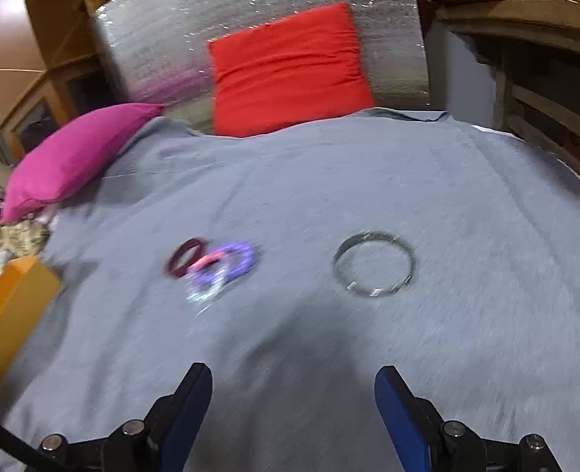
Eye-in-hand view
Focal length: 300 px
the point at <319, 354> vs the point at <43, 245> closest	the point at <319, 354>
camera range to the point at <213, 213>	0.35m
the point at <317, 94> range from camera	0.65m
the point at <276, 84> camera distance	0.68m
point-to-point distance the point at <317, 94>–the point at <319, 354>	0.62m
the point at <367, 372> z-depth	0.16m
